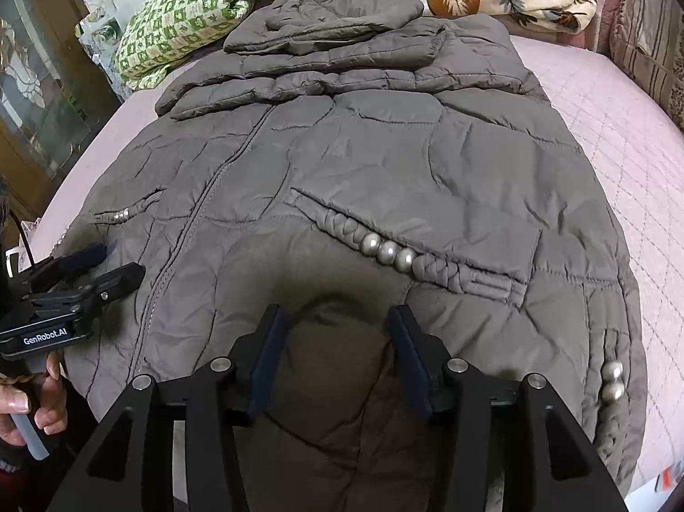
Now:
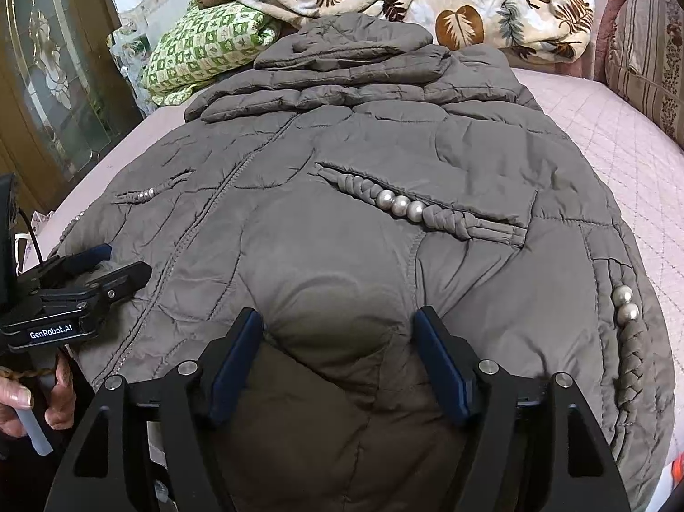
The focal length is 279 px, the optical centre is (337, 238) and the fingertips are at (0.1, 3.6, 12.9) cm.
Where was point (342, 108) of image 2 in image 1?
[322, 98]
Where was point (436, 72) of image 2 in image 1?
[429, 55]
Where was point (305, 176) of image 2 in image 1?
[281, 207]
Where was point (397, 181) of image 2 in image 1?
[384, 222]
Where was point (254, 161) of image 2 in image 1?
[226, 180]
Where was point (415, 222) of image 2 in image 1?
[403, 272]
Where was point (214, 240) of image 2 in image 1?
[188, 294]
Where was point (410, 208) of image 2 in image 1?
[398, 257]
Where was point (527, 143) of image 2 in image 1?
[535, 161]
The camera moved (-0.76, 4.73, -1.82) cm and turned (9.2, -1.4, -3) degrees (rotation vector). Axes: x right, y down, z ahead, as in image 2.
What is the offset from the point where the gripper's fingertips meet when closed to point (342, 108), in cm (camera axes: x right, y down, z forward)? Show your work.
In image 1: (322, 98)
Lens distortion: small
Without the rotation = (322, 98) rotated by (-9.2, 1.4, 3) degrees = (335, 150)
Disparity in y = 150 − 108 = 42 px
Pixels from centre = 150 − 238 = -88 px
Depth = (focal length × move down − pixels from centre × move ahead) / disparity = (279 × 4.73 − (-88) × (-1.82)) / 42 = (1319.67 − 160.16) / 42 = 1159.51 / 42 = 27.6 cm
Right of the camera ≈ 0.6 cm
Down from the camera ≈ -14.0 cm
From the fingertips = (right, down, depth) − fingertips = (0.6, -14.0, 27.6) − (0.1, 3.6, 12.9) = (0.5, -17.6, 14.7) cm
If I closed now, would that point be between the fingertips? no
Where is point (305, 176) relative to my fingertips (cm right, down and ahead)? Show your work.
In image 1: (281, 207)
Lens distortion: small
Without the rotation = (281, 207) rotated by (-9.2, 1.4, 3) degrees = (289, 249)
Disparity in y = 249 − 176 = 73 px
Pixels from centre = 249 − 238 = 11 px
Depth = (focal length × move down − pixels from centre × move ahead) / disparity = (279 × 4.73 − 11 × (-1.82)) / 73 = (1319.67 − (-20.02)) / 73 = 1339.69 / 73 = 18.4 cm
Right of the camera = (x − centre x) × depth / focal length = (305 − 337) × 18.4 / 279 = -2.1 cm
Down from the camera = (y − centre y) × depth / focal length = (176 − 238) × 18.4 / 279 = -4.1 cm
From the fingertips = (right, down, depth) − fingertips = (-2.1, -4.1, 18.4) − (0.1, 3.6, 12.9) = (-2.2, -7.7, 5.5) cm
If I closed now, would that point be between the fingertips? no
